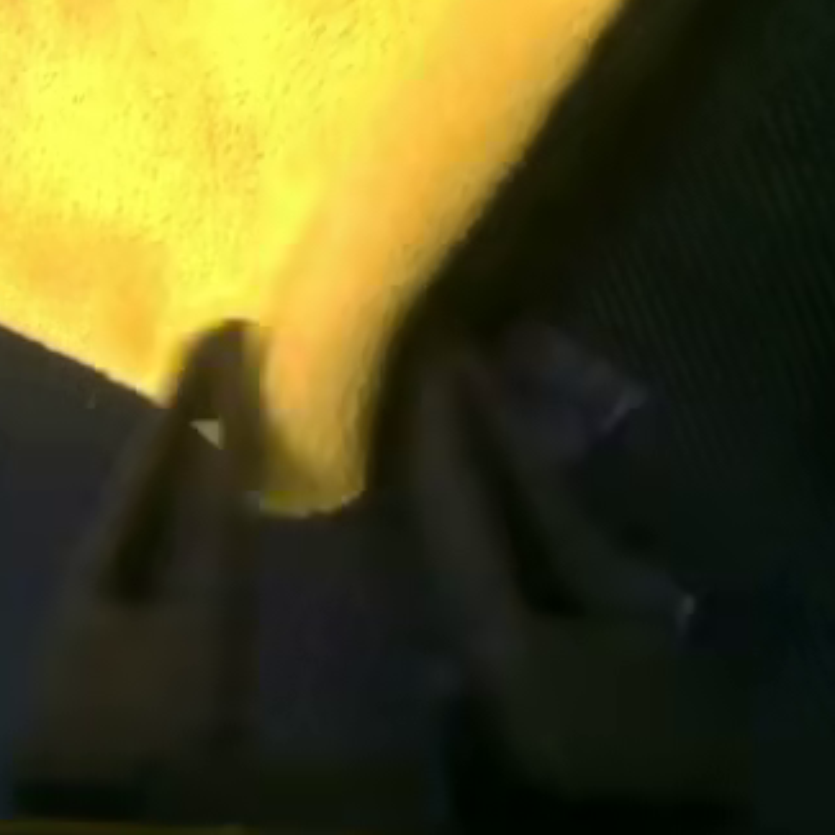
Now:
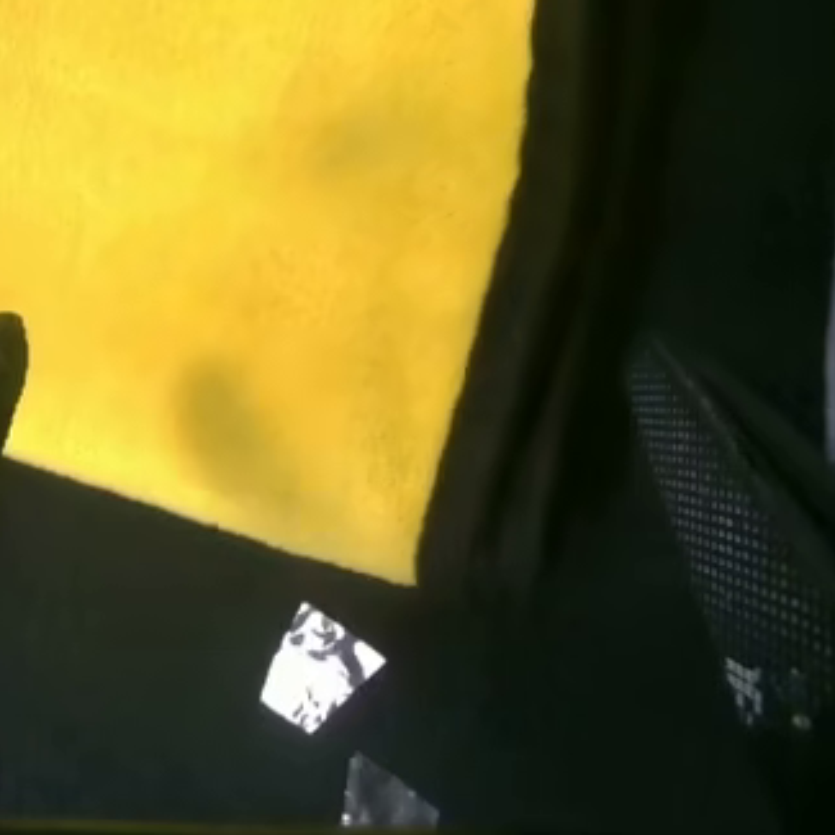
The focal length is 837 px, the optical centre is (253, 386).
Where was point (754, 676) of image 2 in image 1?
on the gripper
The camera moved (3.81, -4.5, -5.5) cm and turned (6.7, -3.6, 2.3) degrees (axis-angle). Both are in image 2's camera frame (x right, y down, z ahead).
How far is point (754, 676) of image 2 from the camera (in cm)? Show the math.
Same point in image 1: it moves with the camera, so can't triangulate
Depth ≈ 9.0 cm
